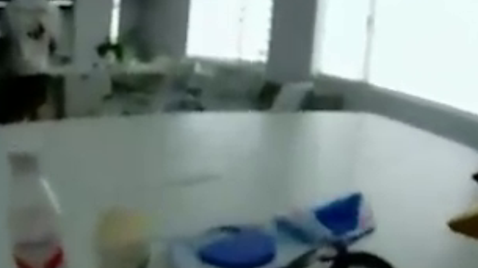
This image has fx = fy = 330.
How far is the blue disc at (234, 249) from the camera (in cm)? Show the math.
True span ≈ 10.1 cm
Opposite edges: (199, 249), (275, 249)
Span in the image = 275 − 199 = 76 px
Depth = focal length × true span ÷ span in the image = 330 × 10.1 ÷ 76 = 43.9 cm
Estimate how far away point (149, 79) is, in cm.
339.1
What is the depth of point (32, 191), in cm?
24.8
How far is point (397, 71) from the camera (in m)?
2.162
